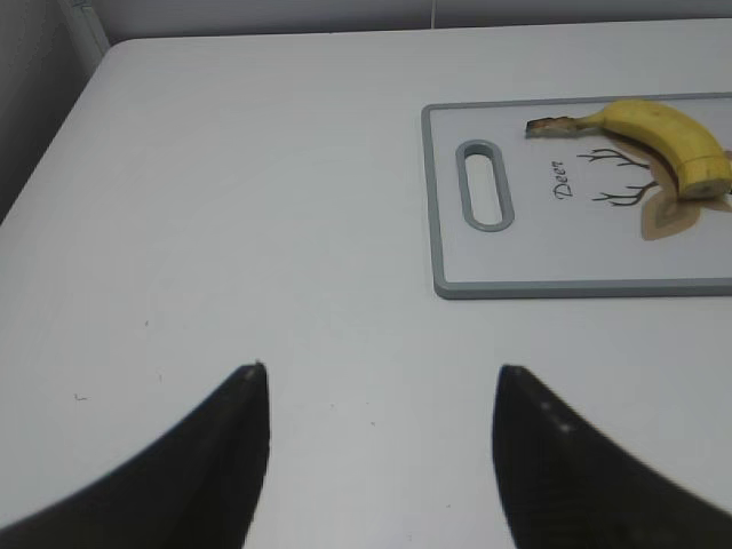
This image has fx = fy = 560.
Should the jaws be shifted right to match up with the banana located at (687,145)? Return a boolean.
true

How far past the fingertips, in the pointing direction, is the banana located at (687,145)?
Something like 34.9 cm.

